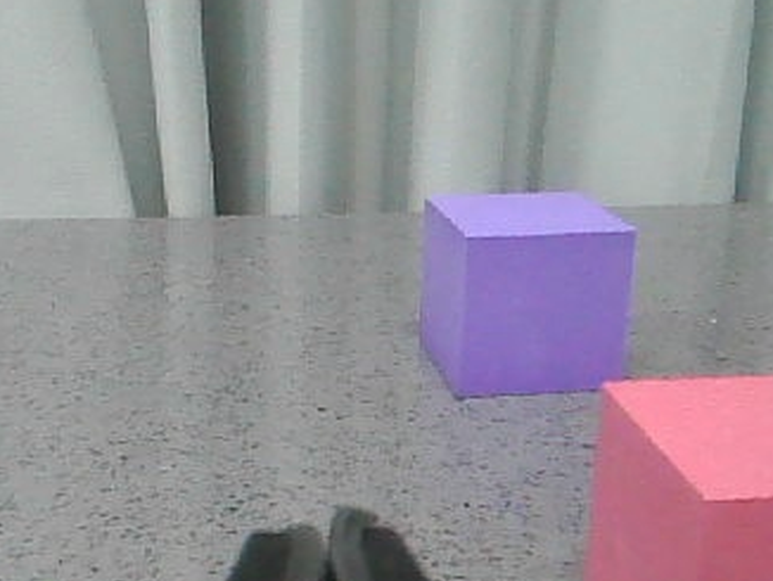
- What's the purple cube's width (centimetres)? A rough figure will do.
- 8 cm
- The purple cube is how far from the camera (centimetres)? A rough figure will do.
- 40 cm
